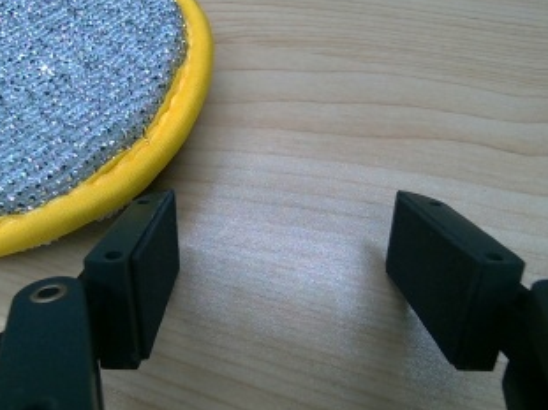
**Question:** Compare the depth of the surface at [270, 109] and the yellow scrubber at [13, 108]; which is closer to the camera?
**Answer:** yellow scrubber at [13, 108]

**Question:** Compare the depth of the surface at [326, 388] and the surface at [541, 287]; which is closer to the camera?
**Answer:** surface at [541, 287]

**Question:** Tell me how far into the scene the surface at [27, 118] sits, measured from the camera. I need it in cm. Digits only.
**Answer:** 9.5

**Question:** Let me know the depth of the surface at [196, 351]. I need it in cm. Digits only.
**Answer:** 9.8

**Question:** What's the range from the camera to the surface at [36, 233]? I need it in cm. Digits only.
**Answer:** 8.7

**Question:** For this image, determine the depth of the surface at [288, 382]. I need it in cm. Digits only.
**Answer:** 9.6

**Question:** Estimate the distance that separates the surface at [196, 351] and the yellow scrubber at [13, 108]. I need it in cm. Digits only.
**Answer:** 8.0

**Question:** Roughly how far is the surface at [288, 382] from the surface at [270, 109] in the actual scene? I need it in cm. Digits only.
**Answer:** 8.8

